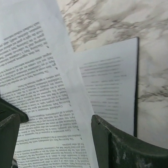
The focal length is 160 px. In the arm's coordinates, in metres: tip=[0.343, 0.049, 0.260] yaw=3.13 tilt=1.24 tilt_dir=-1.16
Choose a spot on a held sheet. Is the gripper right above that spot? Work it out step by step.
Held sheet: at (47, 119)
Where the gripper would land: (162, 119)
Error right in the picture ≈ -0.066 m
Error up in the picture ≈ -0.001 m
Picture right, in the arm's axes = (cos(yaw), sin(yaw)) = (cos(3.13), sin(3.13)) = (-1.000, 0.012)
Picture up, in the arm's axes = (-sin(yaw), cos(yaw)) = (-0.012, -1.000)
Move = error right · picture right + error up · picture up = -0.066 · (-1.000, 0.012) + (-0.001) · (-0.012, -1.000) = (0.066, 0.000) m
Target = tip + move = (0.343, 0.049) + (0.066, 0.000) = (0.409, 0.049) m
Length of the move = √(0.066² + 0.000²) = 0.066 m
Lined up (within 0.02 m)? 0.066 ≥ 0.02, so no
